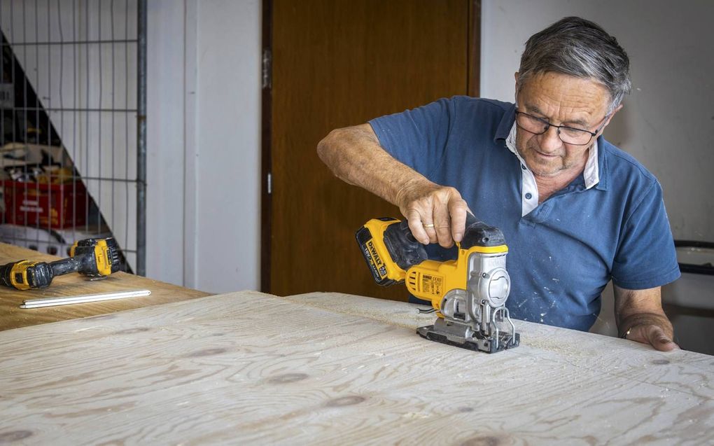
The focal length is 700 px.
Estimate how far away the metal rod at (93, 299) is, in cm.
193.6
